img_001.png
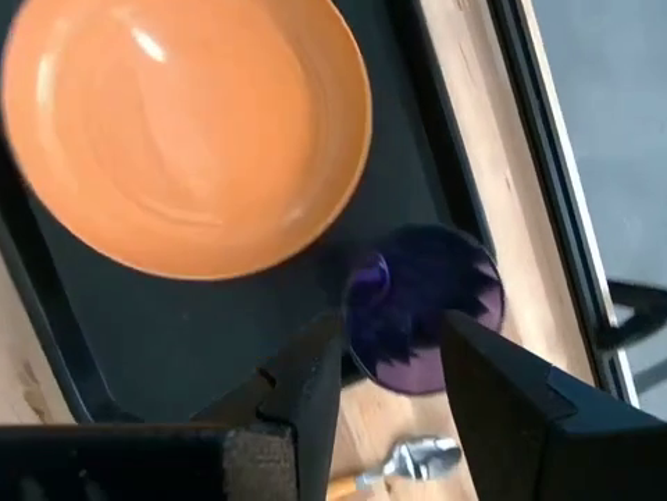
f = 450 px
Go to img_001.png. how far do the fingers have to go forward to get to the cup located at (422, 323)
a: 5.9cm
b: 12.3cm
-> b
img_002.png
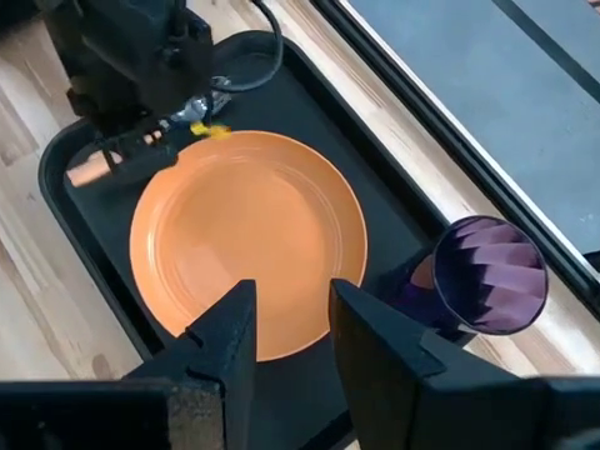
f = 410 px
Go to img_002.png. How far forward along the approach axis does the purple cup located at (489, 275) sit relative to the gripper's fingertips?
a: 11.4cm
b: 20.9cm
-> b
